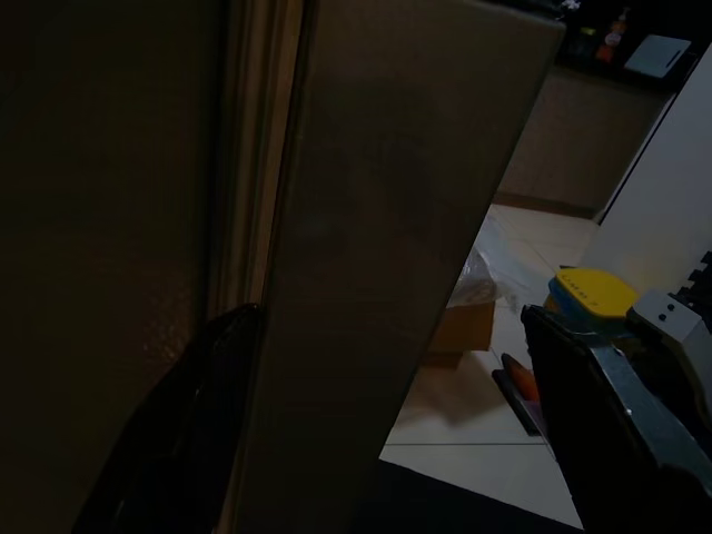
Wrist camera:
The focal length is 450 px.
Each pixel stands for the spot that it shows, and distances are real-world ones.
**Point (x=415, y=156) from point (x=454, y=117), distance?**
approximately 0.4 inches

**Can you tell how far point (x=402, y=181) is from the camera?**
approximately 3.6 inches

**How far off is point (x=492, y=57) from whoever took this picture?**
approximately 3.1 inches

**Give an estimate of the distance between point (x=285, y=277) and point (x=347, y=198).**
approximately 1.0 inches

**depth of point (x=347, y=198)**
approximately 3.8 inches

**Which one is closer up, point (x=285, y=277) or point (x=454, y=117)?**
point (x=454, y=117)

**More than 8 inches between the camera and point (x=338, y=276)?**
no

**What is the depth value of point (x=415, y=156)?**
approximately 3.5 inches

